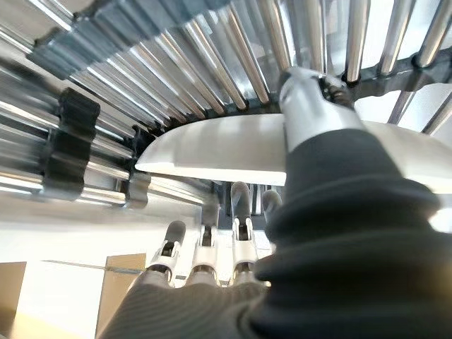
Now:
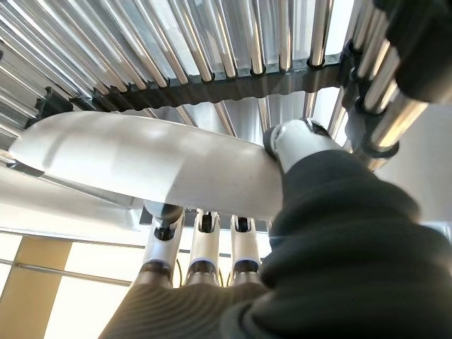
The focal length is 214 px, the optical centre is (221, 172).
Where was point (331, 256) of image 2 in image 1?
on the gripper
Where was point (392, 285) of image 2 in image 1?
on the gripper
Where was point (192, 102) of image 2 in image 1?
hidden
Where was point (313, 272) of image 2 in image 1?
on the gripper
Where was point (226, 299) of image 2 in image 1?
on the gripper
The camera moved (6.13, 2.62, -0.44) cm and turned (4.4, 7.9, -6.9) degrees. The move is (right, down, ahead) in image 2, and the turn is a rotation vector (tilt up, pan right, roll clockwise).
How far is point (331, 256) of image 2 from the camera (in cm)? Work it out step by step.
Same point in image 1: it moves with the camera, so can't triangulate
Depth ≈ 4.3 cm
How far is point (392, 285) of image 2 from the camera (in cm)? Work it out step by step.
Same point in image 1: it moves with the camera, so can't triangulate
Depth ≈ 4.0 cm
